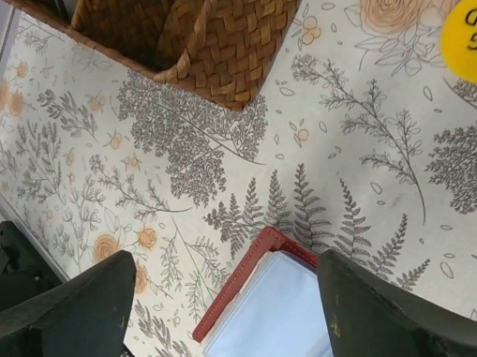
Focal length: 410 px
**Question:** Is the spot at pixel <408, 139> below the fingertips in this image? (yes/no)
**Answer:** no

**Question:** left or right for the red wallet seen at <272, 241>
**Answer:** right

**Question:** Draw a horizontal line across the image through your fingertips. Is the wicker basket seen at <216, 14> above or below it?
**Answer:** above

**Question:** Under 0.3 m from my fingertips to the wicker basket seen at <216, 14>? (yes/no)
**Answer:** yes

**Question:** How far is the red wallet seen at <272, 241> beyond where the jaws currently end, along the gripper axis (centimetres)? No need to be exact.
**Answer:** 7 cm

